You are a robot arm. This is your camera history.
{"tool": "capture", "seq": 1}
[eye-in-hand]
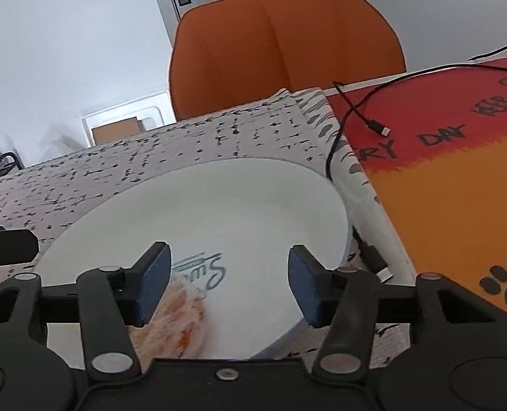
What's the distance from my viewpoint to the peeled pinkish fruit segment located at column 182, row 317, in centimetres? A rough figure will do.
19
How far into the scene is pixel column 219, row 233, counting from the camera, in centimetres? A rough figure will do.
28
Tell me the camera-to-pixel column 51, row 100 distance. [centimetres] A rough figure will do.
167
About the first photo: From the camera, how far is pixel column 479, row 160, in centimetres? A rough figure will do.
29
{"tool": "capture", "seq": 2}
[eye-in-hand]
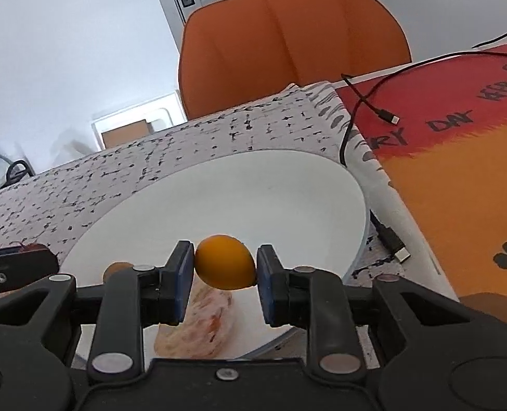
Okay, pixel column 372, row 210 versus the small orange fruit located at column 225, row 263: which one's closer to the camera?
small orange fruit located at column 225, row 263
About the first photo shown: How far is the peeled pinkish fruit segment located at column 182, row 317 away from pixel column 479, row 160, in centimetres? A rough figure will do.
26
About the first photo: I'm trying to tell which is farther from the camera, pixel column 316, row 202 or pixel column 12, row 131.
pixel column 12, row 131
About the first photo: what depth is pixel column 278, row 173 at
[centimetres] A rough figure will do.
27
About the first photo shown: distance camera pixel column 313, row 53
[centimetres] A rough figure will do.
75
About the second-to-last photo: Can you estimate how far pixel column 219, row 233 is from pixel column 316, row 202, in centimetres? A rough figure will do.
8
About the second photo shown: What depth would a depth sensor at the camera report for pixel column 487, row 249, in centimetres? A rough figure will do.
20
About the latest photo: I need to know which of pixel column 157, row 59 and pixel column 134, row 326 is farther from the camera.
pixel column 157, row 59
